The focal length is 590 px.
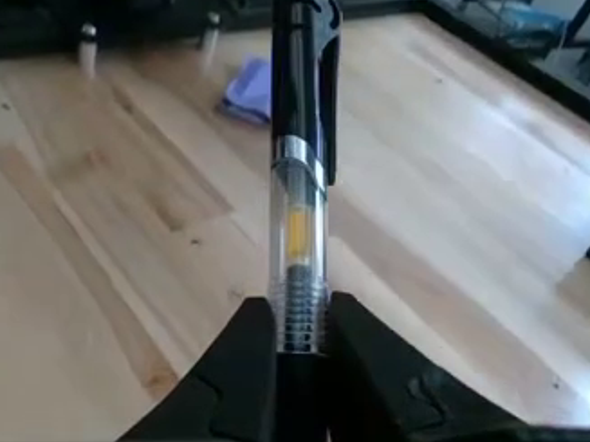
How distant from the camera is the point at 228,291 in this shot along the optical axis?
284 millimetres

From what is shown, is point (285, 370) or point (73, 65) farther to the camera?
point (73, 65)

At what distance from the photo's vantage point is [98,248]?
277 mm

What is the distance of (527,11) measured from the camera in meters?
3.370

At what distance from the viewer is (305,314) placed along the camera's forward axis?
97 millimetres

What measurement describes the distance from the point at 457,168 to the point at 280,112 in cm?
34.5

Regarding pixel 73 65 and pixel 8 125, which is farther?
pixel 73 65

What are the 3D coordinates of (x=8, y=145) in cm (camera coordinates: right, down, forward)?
(-15.8, -4.2, 30.8)

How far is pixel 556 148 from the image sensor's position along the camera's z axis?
51.7cm

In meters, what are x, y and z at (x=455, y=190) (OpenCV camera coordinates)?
(0.110, -0.021, 0.418)

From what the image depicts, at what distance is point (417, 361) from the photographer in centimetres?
7.9

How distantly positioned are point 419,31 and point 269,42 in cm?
20.1

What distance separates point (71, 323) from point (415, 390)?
204mm

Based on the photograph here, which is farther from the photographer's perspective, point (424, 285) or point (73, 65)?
point (73, 65)

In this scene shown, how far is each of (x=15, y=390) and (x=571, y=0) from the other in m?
3.924

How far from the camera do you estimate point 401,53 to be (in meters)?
0.570

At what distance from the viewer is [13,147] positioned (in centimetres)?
30.9

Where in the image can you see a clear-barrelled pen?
(302, 132)
